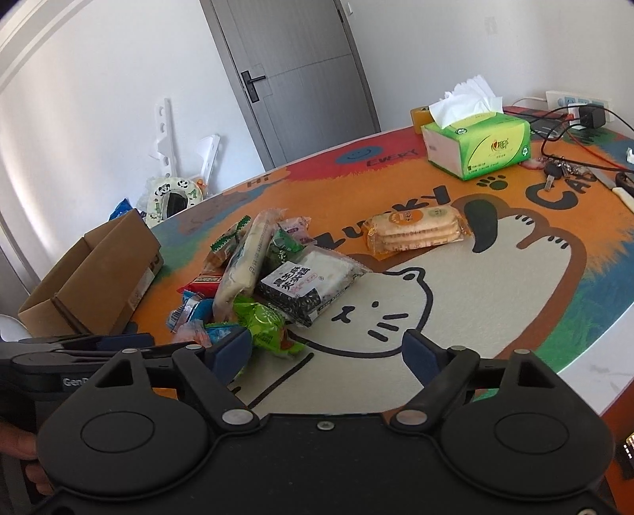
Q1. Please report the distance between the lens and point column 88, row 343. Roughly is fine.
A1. ~18 centimetres

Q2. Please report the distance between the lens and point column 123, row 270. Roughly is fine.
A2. ~31 centimetres

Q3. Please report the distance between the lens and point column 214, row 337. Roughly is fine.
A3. ~21 centimetres

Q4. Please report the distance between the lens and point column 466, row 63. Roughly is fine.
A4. ~77 centimetres

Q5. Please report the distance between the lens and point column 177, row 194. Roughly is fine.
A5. ~164 centimetres

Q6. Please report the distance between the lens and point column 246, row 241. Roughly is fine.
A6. ~27 centimetres

